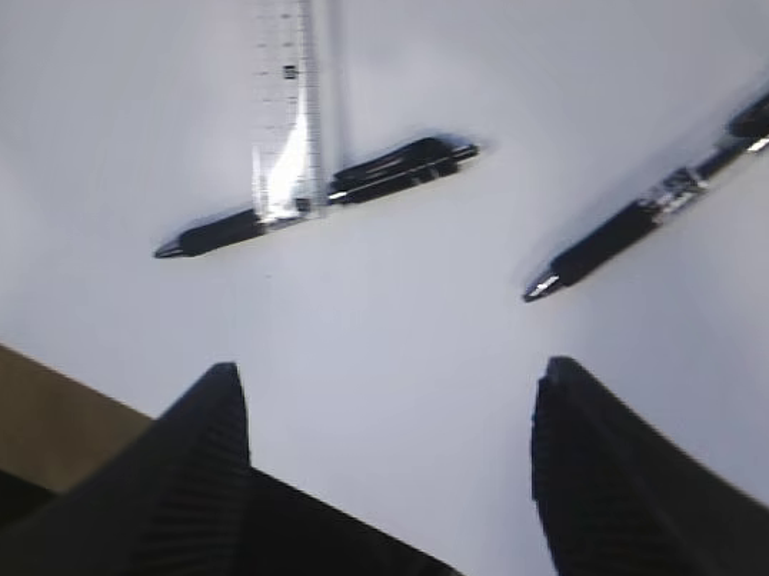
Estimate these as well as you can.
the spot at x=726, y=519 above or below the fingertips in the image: below
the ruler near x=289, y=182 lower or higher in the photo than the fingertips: higher
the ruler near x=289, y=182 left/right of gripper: left
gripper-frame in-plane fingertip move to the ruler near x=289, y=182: left 1.4 inches / down 0.9 inches
